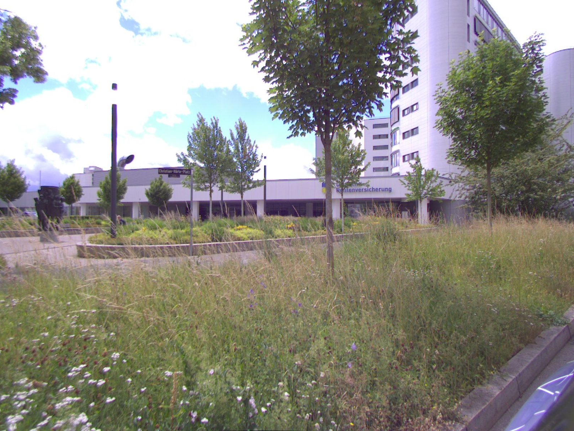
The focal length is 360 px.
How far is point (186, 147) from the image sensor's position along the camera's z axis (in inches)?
781

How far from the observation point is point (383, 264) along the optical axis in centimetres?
676

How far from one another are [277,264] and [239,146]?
16.8 metres

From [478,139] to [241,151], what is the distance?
14769mm

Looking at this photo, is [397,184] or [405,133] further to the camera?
[405,133]

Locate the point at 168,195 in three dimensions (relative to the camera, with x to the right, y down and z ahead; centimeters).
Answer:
(-1414, -224, 4143)

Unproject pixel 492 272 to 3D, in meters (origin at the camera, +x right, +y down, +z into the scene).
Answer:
(3.68, 0.99, 6.70)

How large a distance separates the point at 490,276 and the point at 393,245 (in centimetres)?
212

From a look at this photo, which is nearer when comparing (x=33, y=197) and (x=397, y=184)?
(x=33, y=197)

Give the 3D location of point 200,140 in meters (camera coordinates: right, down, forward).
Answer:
(-4.85, -4.00, 19.50)

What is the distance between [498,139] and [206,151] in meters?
13.7

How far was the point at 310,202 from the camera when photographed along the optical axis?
176ft

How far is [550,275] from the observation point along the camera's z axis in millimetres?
6476

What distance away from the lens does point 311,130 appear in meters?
6.43

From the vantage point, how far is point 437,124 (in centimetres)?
1272

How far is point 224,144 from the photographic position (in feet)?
67.2

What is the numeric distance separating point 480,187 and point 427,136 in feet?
103

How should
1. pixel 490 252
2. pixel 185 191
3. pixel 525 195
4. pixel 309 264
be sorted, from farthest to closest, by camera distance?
pixel 185 191
pixel 525 195
pixel 490 252
pixel 309 264

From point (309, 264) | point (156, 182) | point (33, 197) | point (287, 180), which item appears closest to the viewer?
point (309, 264)

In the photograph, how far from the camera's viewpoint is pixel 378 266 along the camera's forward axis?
273 inches

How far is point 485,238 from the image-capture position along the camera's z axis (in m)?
7.83

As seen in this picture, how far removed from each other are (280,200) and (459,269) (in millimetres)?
44546

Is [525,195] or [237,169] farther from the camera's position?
[237,169]
